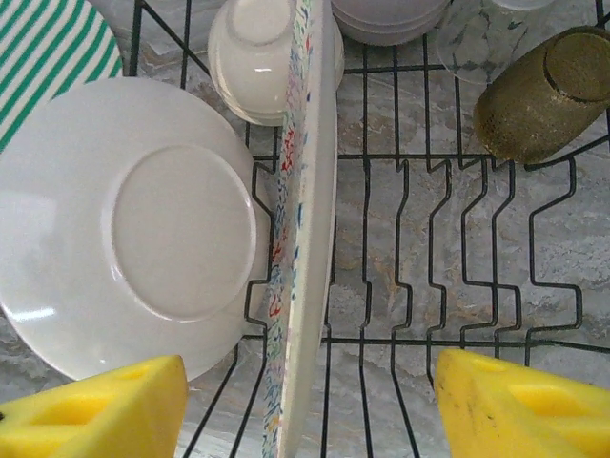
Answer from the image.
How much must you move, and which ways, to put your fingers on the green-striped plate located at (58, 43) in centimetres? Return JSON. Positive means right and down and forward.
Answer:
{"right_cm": -24.9, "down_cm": -8.3, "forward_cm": 34.7}
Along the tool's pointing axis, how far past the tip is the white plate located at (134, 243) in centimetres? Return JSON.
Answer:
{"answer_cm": 11.1}
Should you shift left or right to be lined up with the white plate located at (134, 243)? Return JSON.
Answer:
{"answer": "left"}
